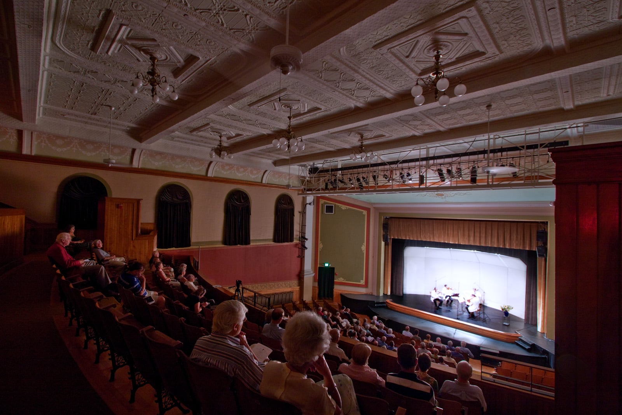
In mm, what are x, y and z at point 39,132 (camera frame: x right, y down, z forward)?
(-6303, -1730, 6703)

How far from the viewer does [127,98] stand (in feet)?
17.6

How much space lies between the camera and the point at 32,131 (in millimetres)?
6609

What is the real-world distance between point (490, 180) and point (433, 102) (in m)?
5.52

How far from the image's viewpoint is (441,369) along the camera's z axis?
11.4 feet

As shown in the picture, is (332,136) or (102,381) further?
(332,136)

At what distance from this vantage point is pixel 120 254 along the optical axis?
7039 millimetres

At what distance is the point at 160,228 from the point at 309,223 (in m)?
6.00

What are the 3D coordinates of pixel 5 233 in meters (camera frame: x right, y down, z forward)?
(-5.65, 0.48, 5.34)

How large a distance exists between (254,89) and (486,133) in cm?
487

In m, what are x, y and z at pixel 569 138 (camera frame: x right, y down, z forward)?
(5.91, -1.58, 6.61)

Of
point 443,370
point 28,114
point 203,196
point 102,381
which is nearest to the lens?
point 102,381

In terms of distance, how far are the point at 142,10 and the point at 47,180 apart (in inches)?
247

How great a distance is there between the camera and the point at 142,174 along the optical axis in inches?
329

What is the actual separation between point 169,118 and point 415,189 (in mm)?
6041

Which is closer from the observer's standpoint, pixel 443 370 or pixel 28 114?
pixel 443 370

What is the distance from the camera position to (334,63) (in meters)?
3.78

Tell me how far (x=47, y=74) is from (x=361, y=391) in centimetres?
595

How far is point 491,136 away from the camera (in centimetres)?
686

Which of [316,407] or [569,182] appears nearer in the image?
[316,407]

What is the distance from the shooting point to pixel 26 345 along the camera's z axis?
2.82 meters

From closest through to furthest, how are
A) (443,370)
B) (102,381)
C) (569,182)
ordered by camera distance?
1. (569,182)
2. (102,381)
3. (443,370)

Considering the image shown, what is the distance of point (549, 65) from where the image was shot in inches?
137
